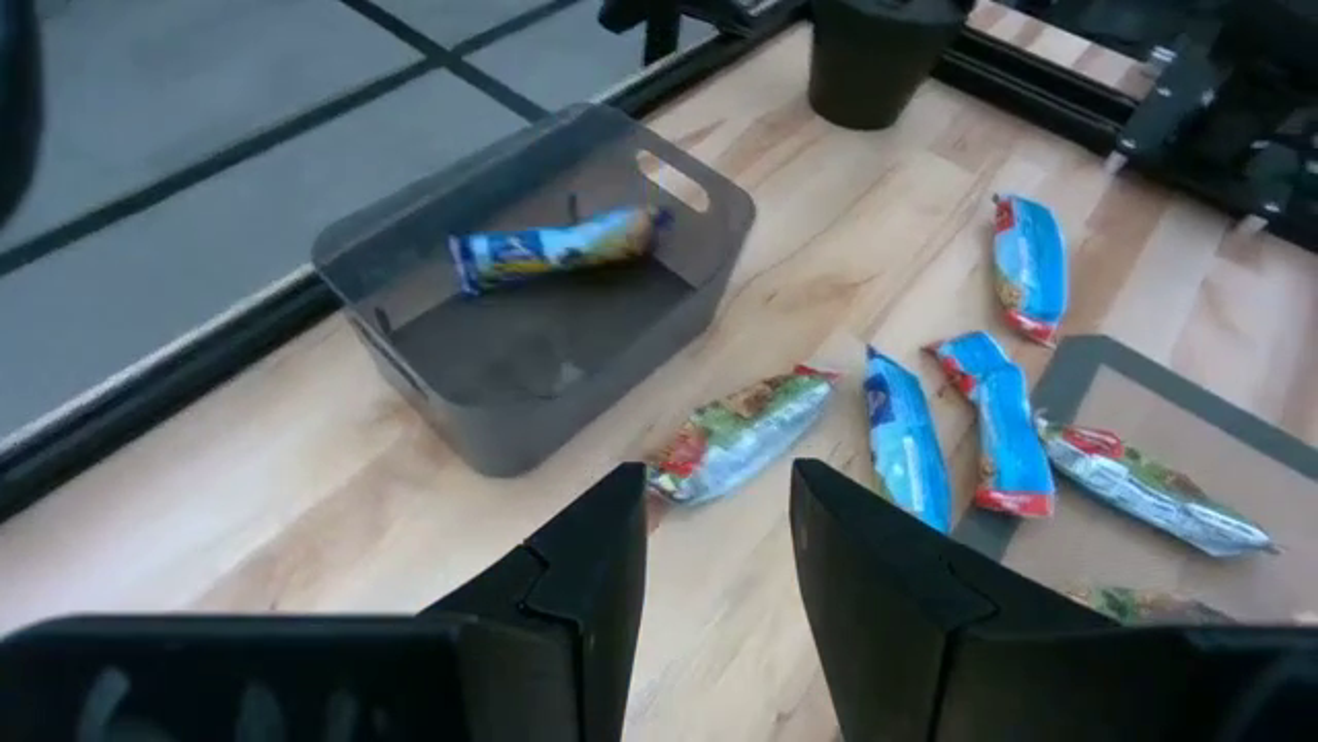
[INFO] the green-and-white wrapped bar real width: 1.7 inches
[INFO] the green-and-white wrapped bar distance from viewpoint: 13.7 inches
